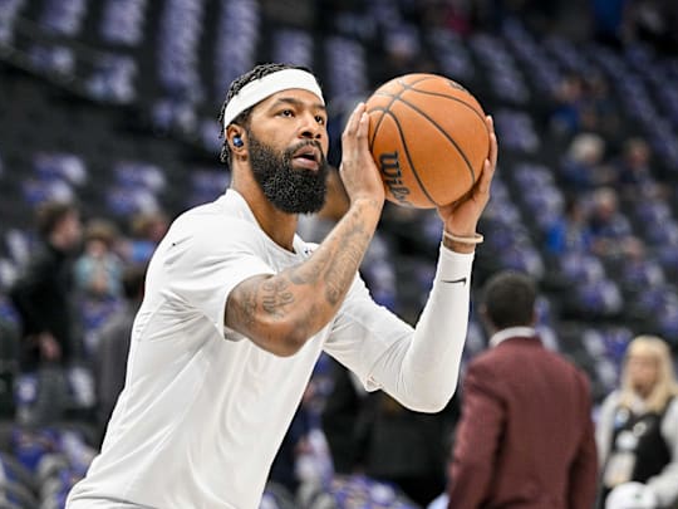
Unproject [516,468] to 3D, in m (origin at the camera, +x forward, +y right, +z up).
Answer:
(9.85, 0.64, -0.77)

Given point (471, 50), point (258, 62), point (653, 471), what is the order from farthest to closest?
point (471, 50) → point (258, 62) → point (653, 471)

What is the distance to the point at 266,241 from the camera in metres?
6.24

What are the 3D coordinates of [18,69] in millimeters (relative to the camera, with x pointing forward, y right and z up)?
(28860, -3375, 1942)

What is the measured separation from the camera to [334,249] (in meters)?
5.65

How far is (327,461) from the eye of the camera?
51.7ft

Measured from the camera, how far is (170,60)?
30.8m

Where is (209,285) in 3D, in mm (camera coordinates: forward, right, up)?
(5655, -268, -65)

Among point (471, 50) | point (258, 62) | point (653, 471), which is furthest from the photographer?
point (471, 50)

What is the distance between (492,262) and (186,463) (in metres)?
20.7

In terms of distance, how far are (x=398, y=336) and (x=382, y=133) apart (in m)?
0.60

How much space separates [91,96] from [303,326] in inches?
933

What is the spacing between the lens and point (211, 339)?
235 inches

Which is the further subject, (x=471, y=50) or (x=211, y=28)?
(x=471, y=50)

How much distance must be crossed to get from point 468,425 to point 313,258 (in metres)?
4.35

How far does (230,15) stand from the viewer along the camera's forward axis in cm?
3464

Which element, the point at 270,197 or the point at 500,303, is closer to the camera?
the point at 270,197

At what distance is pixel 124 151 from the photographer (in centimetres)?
2699

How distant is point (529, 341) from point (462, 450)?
64cm

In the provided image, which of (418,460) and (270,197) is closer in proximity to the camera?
(270,197)

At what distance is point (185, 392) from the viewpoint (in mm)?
5898

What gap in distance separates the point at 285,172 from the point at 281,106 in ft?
0.75

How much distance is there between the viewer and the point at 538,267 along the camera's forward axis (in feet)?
91.4
